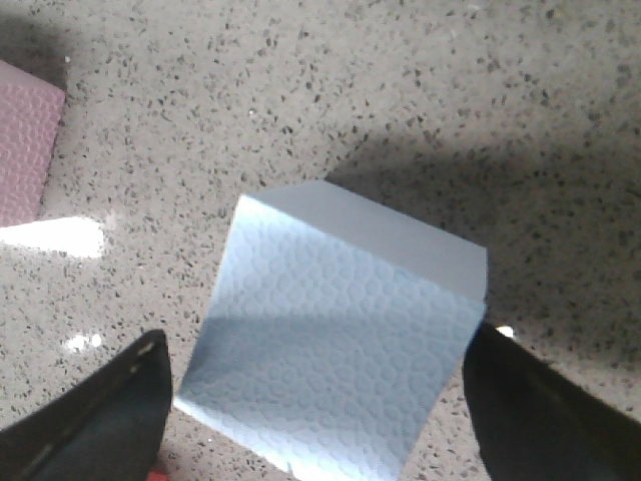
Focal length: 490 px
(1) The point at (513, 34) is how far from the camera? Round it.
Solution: Around 15 centimeters.
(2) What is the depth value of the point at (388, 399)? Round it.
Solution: I'd estimate 11 centimeters.
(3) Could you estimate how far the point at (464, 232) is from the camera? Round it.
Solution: Somewhere near 16 centimeters.
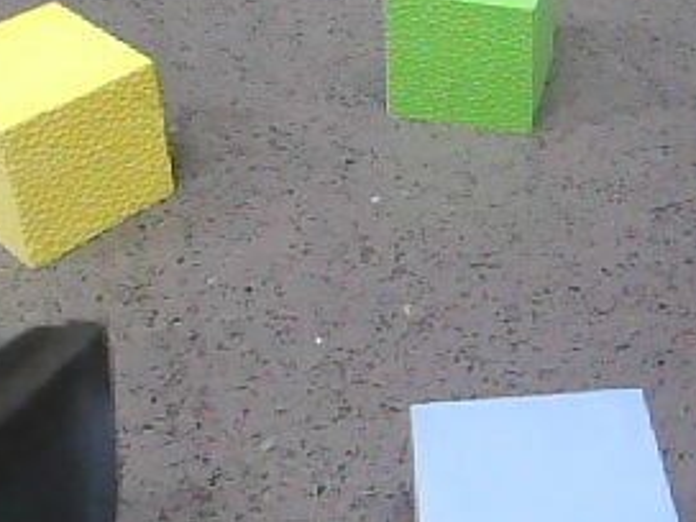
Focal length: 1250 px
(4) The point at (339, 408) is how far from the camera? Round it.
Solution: Around 40 centimeters.
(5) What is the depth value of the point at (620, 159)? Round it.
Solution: I'd estimate 49 centimeters.
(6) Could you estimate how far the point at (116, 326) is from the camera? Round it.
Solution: Somewhere near 44 centimeters.
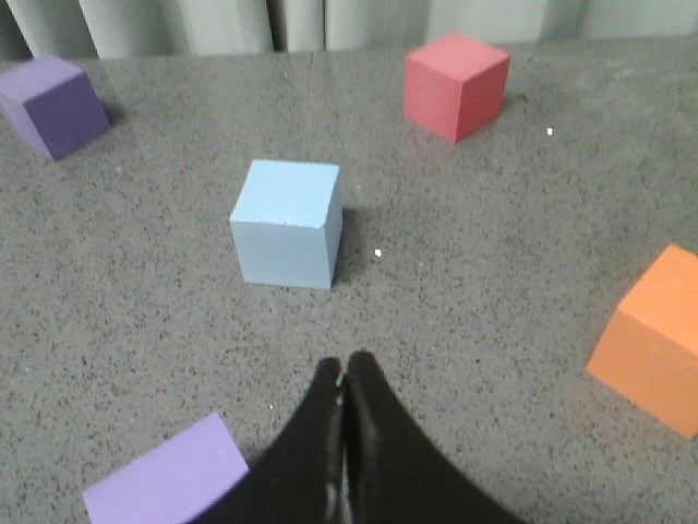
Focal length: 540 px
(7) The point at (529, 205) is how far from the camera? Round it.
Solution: Around 40 centimeters.
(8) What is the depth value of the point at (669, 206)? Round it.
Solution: I'd estimate 40 centimeters.
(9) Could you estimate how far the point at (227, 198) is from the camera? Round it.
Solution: Somewhere near 43 centimeters.
